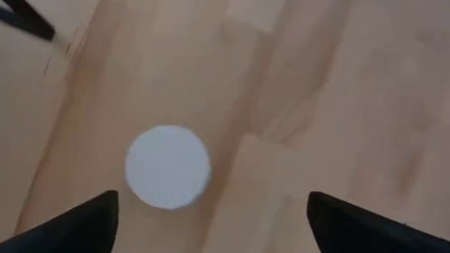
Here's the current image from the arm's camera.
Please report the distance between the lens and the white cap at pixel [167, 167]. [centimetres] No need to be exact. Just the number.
15
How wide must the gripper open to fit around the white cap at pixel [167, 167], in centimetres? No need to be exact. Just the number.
4
